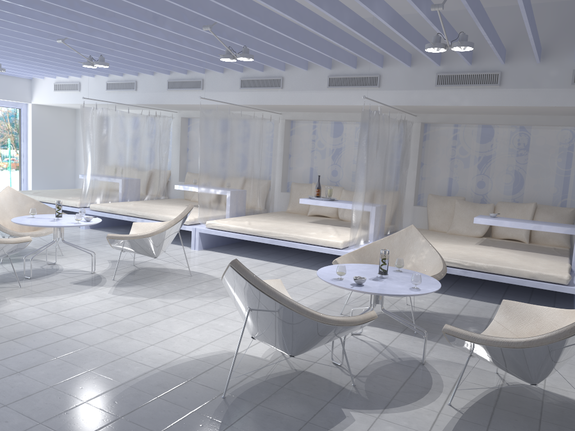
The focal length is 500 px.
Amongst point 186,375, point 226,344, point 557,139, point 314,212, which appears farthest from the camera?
point 314,212

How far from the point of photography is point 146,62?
6961mm

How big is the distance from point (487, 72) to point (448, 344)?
10.9ft

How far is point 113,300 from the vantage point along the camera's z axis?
423cm

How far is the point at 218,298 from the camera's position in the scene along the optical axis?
448cm

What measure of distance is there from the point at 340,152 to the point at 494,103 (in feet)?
8.93

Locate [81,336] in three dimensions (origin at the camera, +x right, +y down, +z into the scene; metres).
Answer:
(-1.40, 0.83, 3.40)

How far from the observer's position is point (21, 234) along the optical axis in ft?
17.6

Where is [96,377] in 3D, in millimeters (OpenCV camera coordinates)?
(-1081, 919, 2815)

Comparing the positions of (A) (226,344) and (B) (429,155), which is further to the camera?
(B) (429,155)

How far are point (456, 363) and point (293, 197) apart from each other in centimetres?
487

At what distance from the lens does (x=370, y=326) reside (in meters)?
3.96

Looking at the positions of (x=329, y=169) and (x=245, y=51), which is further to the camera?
(x=329, y=169)

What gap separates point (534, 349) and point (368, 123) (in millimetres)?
3407

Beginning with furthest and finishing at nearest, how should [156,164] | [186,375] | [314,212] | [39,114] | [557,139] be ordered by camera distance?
[39,114], [156,164], [314,212], [557,139], [186,375]

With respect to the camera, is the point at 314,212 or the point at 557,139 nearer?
the point at 557,139

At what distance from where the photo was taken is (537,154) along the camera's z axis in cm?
646

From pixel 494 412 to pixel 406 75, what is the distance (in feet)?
14.3

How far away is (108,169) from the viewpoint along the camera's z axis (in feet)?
25.9

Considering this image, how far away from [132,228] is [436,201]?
4030 mm

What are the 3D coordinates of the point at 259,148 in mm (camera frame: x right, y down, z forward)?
(-436, -1022, 7650)

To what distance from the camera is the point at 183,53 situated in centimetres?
609

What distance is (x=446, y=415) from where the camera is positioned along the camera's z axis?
2.64 m
